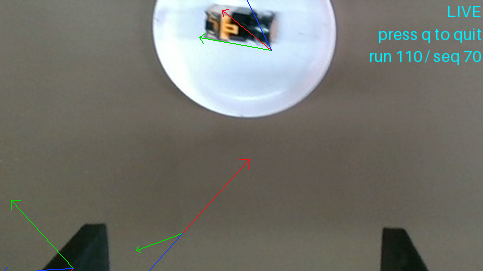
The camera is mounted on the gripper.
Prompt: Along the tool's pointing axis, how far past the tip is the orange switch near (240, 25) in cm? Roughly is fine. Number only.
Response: 30

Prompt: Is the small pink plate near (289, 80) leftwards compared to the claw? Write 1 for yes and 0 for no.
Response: 0

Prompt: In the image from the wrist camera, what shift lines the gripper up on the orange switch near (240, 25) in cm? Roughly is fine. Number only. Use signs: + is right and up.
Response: (-2, 7)

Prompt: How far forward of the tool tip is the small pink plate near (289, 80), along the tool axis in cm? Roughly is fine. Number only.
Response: 35

